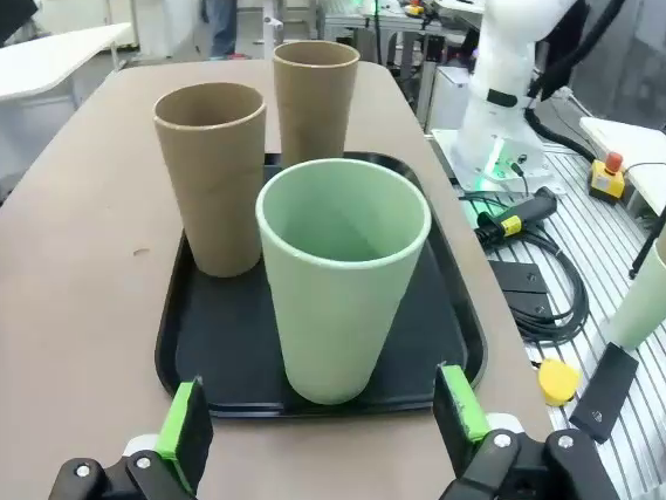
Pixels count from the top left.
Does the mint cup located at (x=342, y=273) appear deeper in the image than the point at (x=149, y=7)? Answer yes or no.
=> no
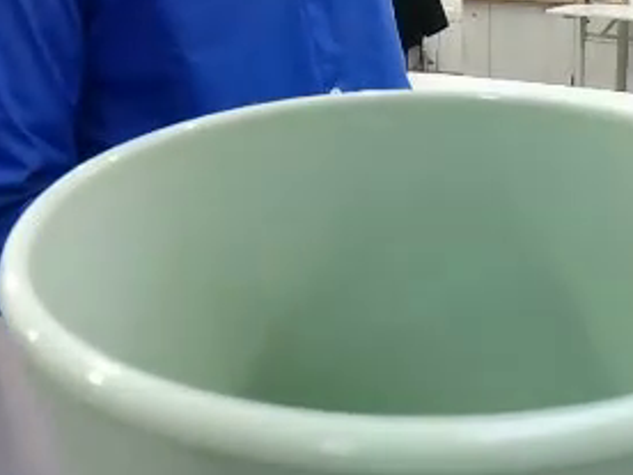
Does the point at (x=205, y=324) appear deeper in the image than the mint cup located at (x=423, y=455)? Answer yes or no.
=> yes
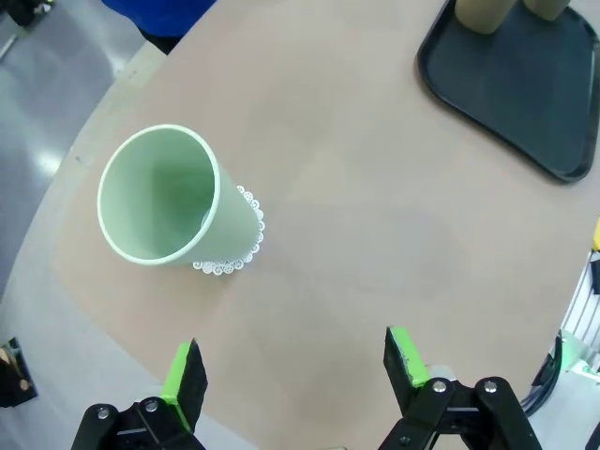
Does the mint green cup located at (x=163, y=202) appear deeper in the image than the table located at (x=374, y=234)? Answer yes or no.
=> no
